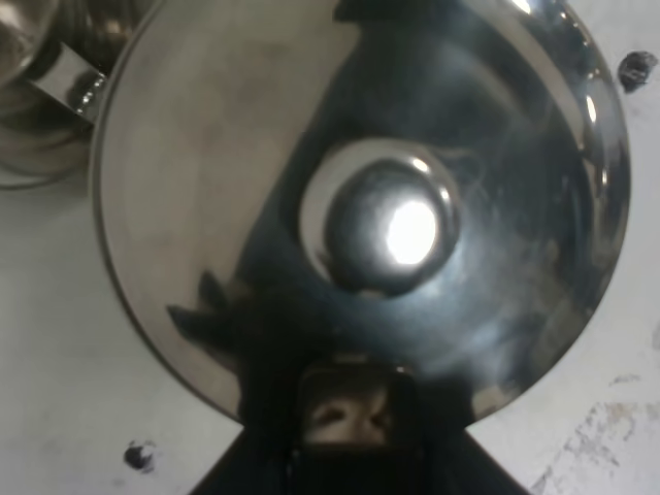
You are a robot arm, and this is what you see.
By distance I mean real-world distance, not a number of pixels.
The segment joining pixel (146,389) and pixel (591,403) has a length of 132 millimetres.
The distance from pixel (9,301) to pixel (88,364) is 30 millimetres.
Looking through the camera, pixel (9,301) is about 191 millimetres away.
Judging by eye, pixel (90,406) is 190 millimetres from the camera.
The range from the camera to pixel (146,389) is 189 millimetres.
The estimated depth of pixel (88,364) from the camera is 190 millimetres.
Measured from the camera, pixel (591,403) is 185 millimetres away.
